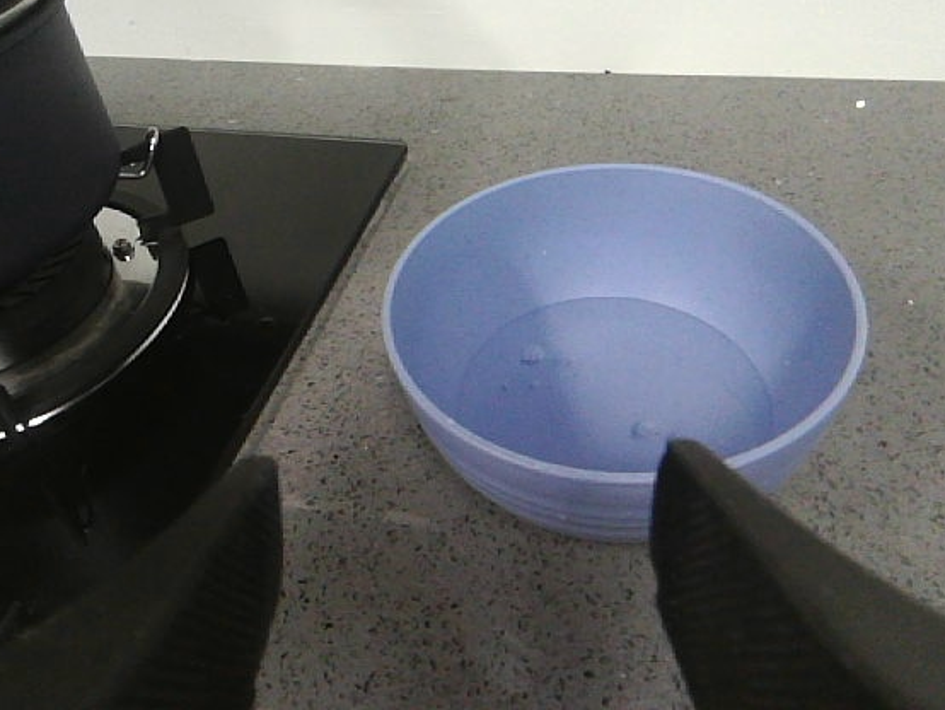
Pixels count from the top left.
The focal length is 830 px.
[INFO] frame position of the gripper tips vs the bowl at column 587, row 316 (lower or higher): lower
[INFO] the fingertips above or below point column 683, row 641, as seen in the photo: above
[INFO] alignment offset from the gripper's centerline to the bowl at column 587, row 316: 50 mm right and 60 mm down
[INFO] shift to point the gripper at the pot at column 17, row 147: 156 mm left and 12 mm up
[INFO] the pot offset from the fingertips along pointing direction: 197 mm
